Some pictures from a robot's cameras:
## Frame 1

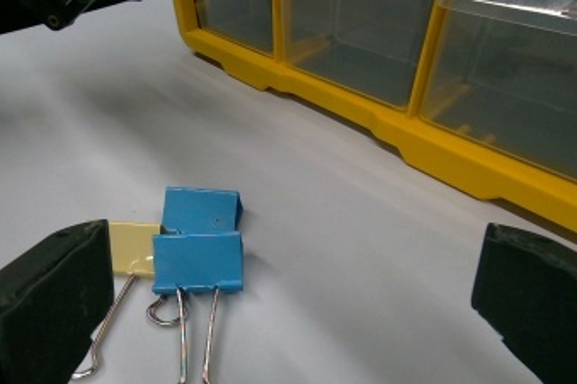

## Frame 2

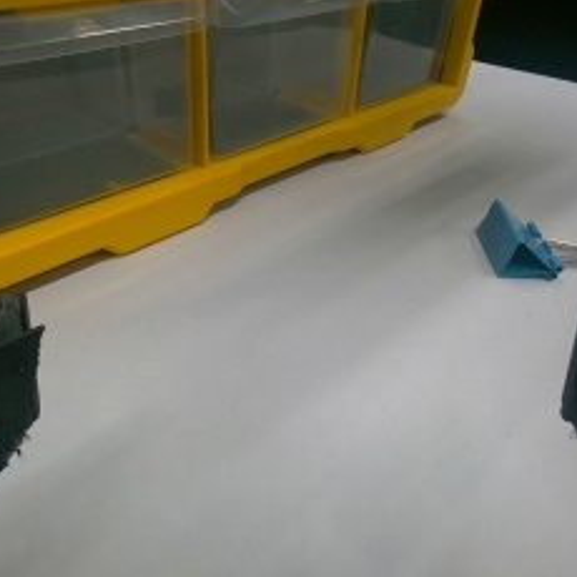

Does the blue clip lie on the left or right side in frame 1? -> left
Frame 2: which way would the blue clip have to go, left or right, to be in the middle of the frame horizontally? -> left
